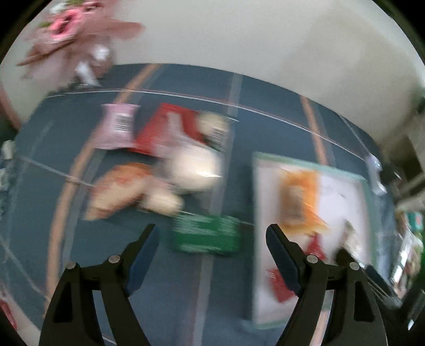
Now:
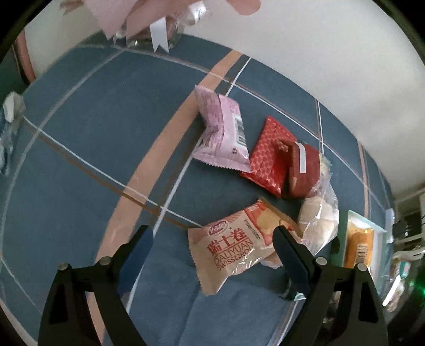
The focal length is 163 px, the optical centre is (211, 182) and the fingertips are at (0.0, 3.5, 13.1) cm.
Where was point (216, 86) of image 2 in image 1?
[124, 98]
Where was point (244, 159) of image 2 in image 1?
[124, 138]
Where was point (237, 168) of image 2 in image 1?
[122, 146]
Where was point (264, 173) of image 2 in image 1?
[146, 143]
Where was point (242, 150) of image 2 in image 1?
[123, 133]
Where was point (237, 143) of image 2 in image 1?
[117, 130]
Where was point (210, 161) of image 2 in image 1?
[106, 147]
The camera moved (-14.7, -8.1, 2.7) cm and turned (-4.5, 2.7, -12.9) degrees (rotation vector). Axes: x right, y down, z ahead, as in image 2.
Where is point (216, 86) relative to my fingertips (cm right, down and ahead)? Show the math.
In image 1: (124, 98)
Lens distortion: too large to triangulate
Estimated depth ≈ 22.2 cm
Right of the camera ≈ 0.7 cm
Down from the camera ≈ -15.1 cm
From the fingertips = (right, down, depth) - fingertips = (0.7, -15.1, 22.2) - (0.0, 3.5, 13.1) = (0.7, -18.6, 9.1) cm
Between the fingers? no
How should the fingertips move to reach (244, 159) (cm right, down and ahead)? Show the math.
In image 1: (124, 138)
Lens distortion: too large to triangulate
Estimated depth ≈ 16.5 cm
Right of the camera ≈ 3.4 cm
Down from the camera ≈ -2.5 cm
From the fingertips = (right, down, depth) - fingertips = (3.4, -2.5, 16.5) - (0.0, 3.5, 13.1) = (3.4, -6.0, 3.4) cm
Between the fingers? no
